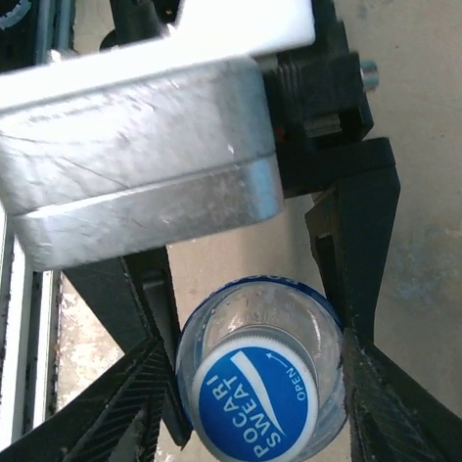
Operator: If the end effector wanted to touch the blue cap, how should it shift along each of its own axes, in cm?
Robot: 0.0 centimetres right, 0.6 centimetres down, 1.1 centimetres back
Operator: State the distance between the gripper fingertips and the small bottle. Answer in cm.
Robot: 0.8 centimetres
